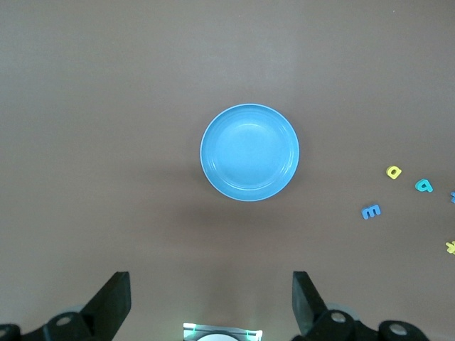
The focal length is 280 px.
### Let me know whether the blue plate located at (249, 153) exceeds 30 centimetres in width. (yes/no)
no

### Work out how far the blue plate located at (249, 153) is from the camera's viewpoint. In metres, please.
0.568 metres

